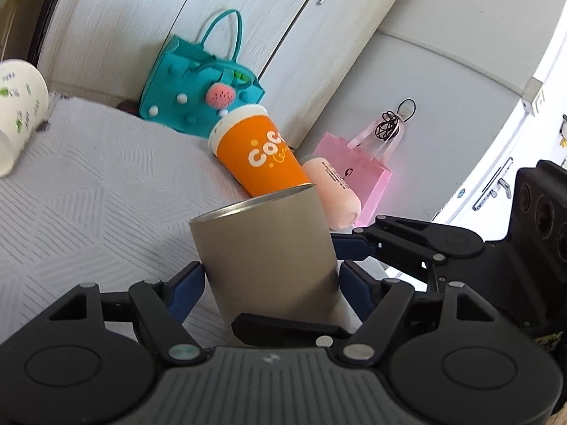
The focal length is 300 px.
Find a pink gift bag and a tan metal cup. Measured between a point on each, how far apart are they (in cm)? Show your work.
Pink gift bag: pixel (357, 173), depth ~ 94.3 cm
Tan metal cup: pixel (265, 257), depth ~ 13.1 cm
Offset across the image ~ 30.9 cm
Depth offset = 94.3 - 13.1 = 81.2 cm
Distance = sqrt(offset across the image**2 + depth offset**2) = sqrt(30.9**2 + 81.2**2) = 86.9 cm
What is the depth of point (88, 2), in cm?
55.4
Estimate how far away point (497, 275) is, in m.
0.132
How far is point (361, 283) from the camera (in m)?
0.119
